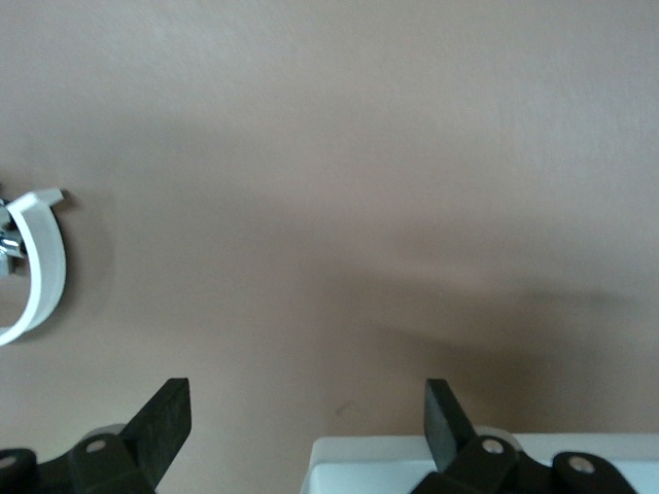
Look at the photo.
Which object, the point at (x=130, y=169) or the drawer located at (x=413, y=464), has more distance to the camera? the point at (x=130, y=169)
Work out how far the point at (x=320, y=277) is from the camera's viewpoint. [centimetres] 28.9 cm
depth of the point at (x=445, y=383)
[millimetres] 143 mm
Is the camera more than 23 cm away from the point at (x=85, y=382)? yep
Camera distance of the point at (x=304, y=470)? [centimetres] 34.2 cm
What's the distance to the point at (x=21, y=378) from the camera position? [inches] 13.6 in
